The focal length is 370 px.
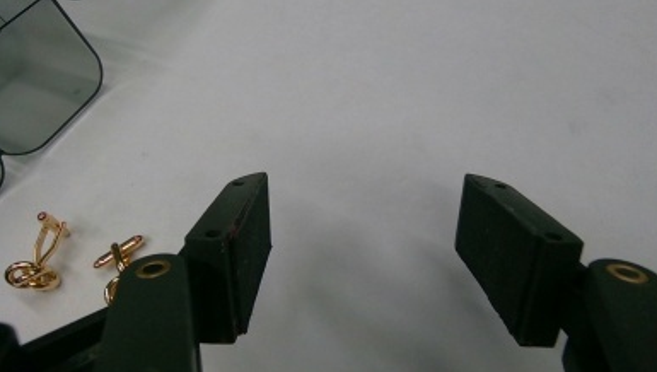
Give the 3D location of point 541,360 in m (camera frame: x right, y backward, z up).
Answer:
(0.056, -0.097, -0.046)

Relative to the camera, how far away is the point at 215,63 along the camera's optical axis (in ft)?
0.597

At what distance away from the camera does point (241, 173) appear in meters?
0.143

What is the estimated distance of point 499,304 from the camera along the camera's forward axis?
7.8 cm

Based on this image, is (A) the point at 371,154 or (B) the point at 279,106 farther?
(B) the point at 279,106

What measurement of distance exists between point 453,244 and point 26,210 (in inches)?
6.46

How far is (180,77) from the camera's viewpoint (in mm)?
180

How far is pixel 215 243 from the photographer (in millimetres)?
66

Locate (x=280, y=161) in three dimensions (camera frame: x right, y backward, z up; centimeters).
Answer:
(-1.8, -14.4, 1.0)

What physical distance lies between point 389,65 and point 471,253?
0.335ft

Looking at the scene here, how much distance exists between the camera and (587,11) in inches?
6.55

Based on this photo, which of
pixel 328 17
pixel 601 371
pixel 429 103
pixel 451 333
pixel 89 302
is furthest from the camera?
pixel 328 17

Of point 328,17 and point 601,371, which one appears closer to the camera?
point 601,371

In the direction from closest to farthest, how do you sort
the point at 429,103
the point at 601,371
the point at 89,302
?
the point at 601,371
the point at 89,302
the point at 429,103

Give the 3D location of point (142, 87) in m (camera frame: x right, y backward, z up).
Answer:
(-0.090, -0.180, 0.048)

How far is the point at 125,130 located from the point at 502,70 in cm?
16.6

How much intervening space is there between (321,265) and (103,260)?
0.074 m

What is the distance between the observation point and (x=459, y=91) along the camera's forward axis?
151 millimetres

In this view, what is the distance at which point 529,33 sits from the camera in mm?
163

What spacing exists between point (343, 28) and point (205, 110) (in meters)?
0.078

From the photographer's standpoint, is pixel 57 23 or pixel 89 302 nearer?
pixel 89 302

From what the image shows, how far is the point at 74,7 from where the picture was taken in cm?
23.1

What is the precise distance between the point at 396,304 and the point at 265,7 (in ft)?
0.560
